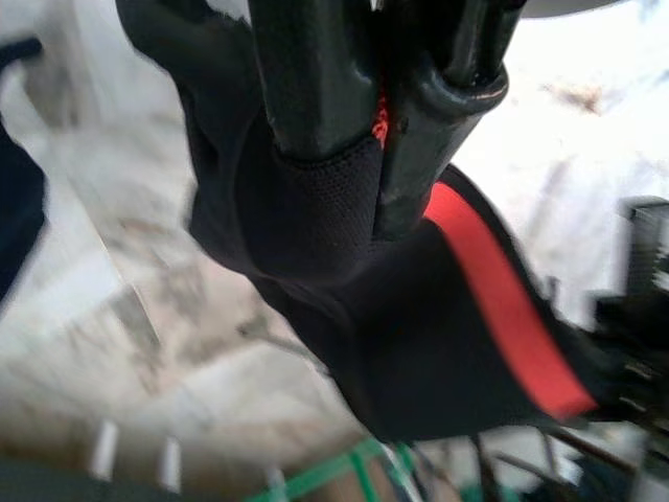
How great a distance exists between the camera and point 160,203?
0.870 meters

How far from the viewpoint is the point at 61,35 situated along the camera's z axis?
26.89 inches

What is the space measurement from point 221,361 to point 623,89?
126.5 centimetres

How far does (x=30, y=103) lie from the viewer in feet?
2.387

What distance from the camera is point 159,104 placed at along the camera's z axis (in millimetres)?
789

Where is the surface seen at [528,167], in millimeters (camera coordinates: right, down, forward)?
(504, -233, 1103)

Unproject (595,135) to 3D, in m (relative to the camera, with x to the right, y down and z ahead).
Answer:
(0.688, -0.322, 1.113)

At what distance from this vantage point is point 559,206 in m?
1.221

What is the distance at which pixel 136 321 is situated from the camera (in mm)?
990

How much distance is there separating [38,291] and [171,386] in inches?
16.35

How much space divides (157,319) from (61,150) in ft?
1.402

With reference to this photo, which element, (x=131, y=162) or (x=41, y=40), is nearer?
(x=41, y=40)

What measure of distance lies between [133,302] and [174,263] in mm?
141

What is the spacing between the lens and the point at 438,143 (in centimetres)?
6.3

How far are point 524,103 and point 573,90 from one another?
0.139 metres

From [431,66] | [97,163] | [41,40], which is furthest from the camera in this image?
[97,163]

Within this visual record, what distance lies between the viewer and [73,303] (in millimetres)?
922

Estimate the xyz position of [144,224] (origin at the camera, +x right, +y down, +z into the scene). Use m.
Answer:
(-0.412, -0.067, 0.882)

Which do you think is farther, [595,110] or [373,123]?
[595,110]

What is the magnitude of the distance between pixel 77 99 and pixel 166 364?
2.159 feet

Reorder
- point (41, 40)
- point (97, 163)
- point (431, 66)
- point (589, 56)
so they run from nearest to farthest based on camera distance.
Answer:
point (431, 66) → point (41, 40) → point (97, 163) → point (589, 56)

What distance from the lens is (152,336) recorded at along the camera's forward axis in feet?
3.356

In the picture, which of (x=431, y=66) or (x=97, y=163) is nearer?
(x=431, y=66)
